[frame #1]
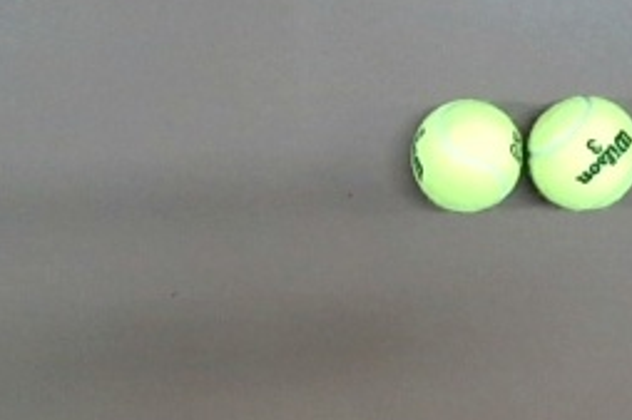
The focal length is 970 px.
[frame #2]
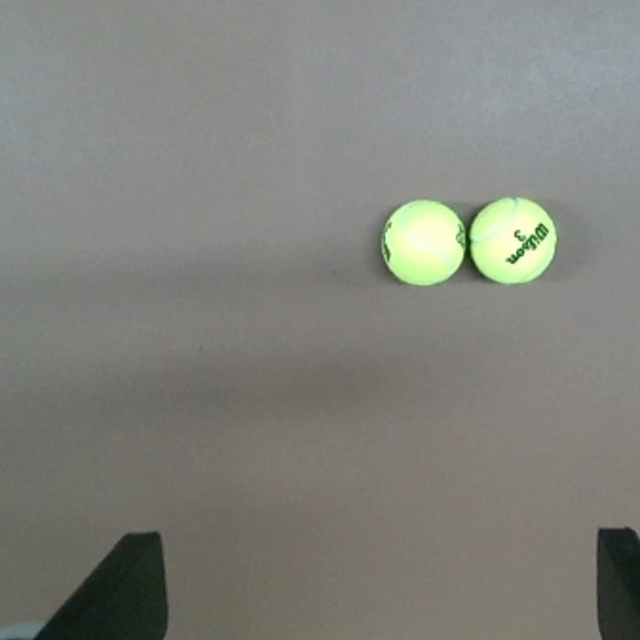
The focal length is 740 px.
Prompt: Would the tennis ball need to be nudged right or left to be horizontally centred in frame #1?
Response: Left.

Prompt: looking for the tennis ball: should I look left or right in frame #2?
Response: Right.

